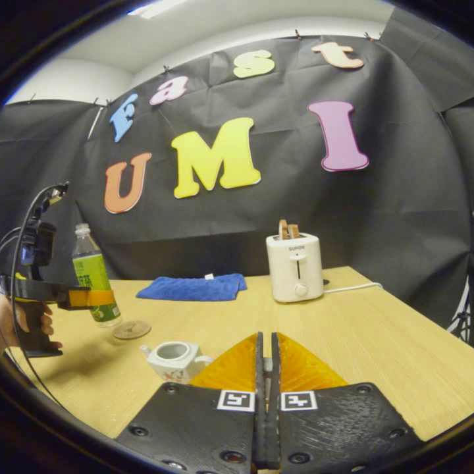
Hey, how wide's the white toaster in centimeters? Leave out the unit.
12.4
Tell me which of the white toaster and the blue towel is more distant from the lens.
blue towel
